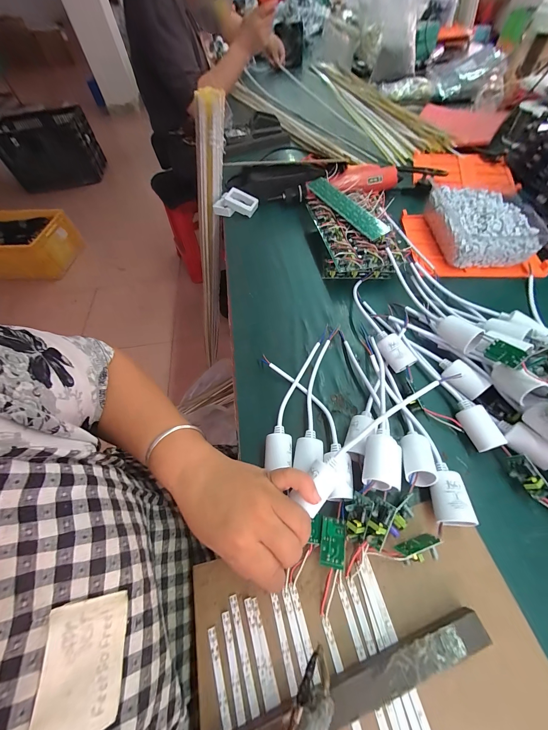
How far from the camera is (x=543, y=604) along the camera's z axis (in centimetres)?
22.0

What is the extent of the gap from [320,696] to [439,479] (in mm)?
183

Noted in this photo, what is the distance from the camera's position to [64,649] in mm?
146

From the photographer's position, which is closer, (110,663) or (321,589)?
(110,663)

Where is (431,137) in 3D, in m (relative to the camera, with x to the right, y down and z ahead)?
(0.370, -0.535, 0.620)

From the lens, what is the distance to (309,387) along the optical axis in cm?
32.9

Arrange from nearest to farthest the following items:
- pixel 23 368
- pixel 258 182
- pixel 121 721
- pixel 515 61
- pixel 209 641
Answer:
pixel 121 721
pixel 23 368
pixel 209 641
pixel 258 182
pixel 515 61

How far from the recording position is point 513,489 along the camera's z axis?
264 millimetres

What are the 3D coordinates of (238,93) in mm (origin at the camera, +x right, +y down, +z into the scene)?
(-138, -1072, 1042)

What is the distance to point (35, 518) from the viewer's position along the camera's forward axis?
155mm

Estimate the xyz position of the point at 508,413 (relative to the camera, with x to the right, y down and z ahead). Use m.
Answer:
(0.257, 0.053, 0.288)

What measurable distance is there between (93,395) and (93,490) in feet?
0.343

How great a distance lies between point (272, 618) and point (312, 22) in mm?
2413

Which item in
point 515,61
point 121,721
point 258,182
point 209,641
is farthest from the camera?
point 515,61

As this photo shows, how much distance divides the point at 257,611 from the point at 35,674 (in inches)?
5.80

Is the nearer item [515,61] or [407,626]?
[407,626]

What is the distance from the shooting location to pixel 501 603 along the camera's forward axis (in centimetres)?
21.7

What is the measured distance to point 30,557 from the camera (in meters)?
0.151

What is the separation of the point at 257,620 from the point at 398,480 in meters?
0.170

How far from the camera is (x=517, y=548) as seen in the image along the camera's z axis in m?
0.240

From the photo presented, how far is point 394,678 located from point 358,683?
2.6cm

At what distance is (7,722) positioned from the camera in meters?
0.129
